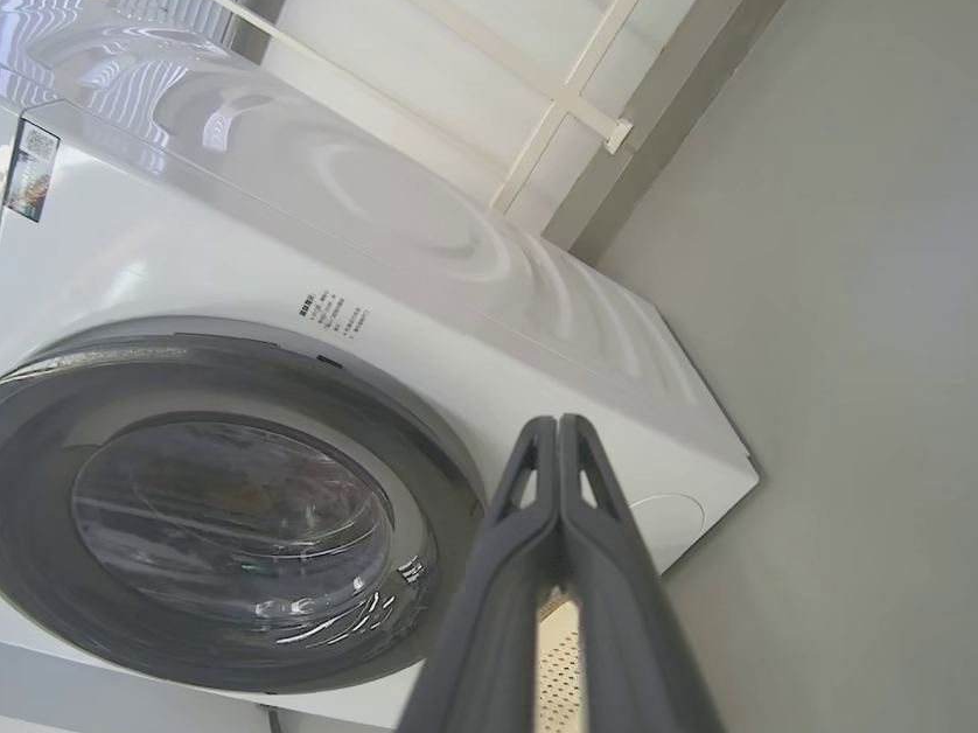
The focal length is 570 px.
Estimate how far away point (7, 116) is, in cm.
34.3
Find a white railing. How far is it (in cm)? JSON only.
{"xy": [564, 88], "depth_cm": 105.8}
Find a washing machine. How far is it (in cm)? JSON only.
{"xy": [195, 344], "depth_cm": 39.6}
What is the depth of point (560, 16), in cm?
104.6
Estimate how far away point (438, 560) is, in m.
0.528
